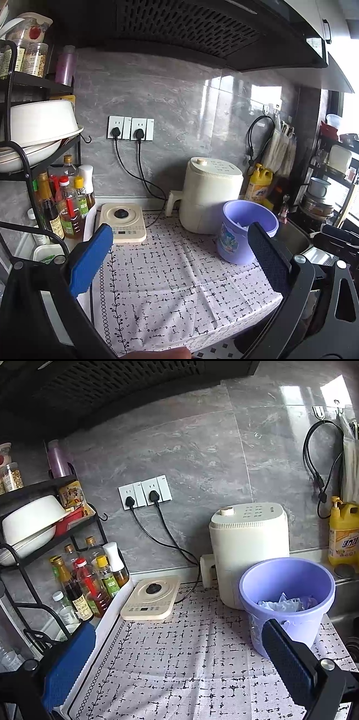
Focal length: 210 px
Operator: depth of the cream air fryer at <249, 545>
Use cm. Return JSON.
Robot: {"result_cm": 46.1}
Operator: For the log: distance between point <81, 561> and the cream induction plate at <150, 599> in cm? Return JSON.
Robot: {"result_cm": 25.8}
Operator: In this picture, how far from the camera is the cream induction plate at <150, 599> in cm? Return JSON.
Robot: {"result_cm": 66.6}
Operator: Could you check if point <105, 547> is closer to the camera than 100 cm? Return JSON.
Robot: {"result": true}
Operator: Say which is more distant from the camera: point <247, 417> or the patterned cloth at <195, 675>. Return JSON.
Robot: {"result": "point <247, 417>"}
Operator: Which sits further from the lens, point <82, 408> or point <137, 686>? Return JSON.
Robot: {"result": "point <82, 408>"}
Operator: Is point <11, 549> less than 29 cm out from the lens? Return JSON.
Robot: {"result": false}
